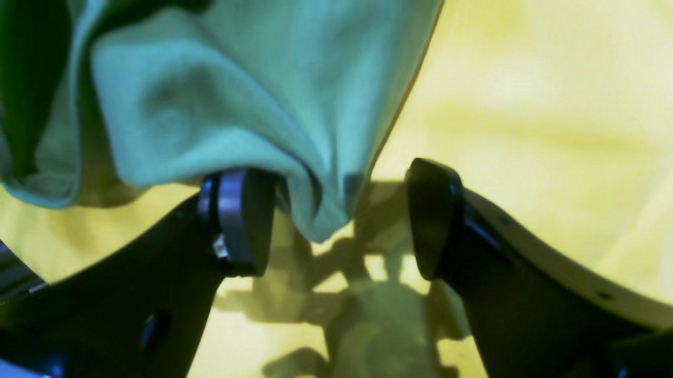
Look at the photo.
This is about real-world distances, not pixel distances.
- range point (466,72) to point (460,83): 0.006 meters
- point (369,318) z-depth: 0.162 meters
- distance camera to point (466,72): 0.143 meters
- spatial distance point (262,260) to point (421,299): 0.101 meters
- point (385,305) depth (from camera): 0.160 meters
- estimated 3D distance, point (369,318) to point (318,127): 0.111 meters
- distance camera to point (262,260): 0.095 meters
